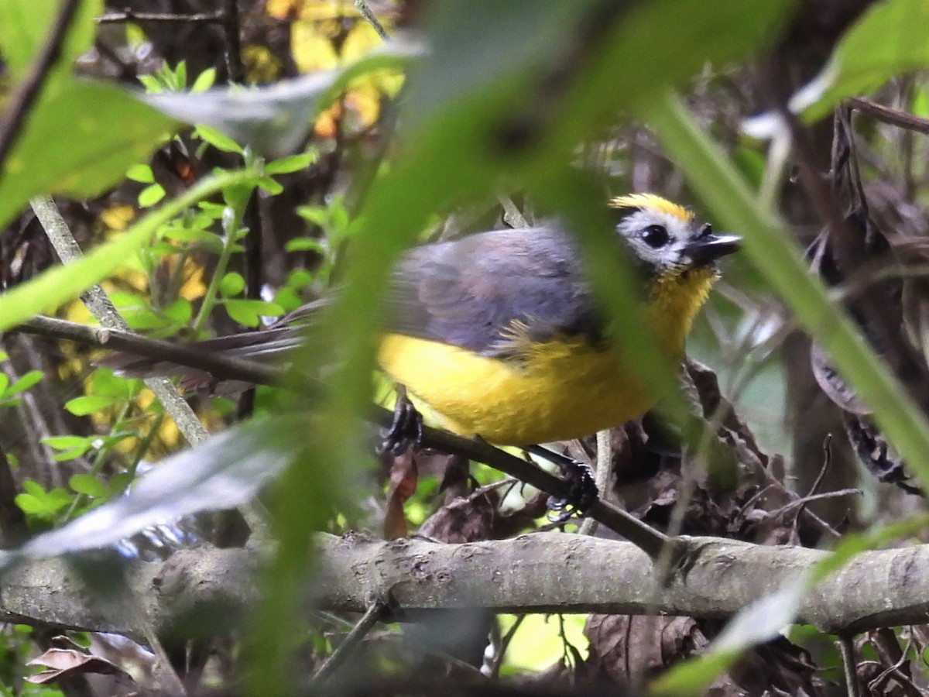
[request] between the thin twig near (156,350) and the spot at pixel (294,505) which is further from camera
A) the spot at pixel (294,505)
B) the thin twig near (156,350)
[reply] B
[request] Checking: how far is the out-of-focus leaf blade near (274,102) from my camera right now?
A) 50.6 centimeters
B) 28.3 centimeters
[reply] B
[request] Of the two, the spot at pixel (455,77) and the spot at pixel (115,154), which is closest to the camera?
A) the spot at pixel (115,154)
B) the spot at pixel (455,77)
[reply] B
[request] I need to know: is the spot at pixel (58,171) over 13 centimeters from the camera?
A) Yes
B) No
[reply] A
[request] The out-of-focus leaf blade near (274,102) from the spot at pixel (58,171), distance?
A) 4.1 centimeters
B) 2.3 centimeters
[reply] A
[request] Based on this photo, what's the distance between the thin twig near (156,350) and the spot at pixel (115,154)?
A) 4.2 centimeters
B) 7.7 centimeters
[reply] A
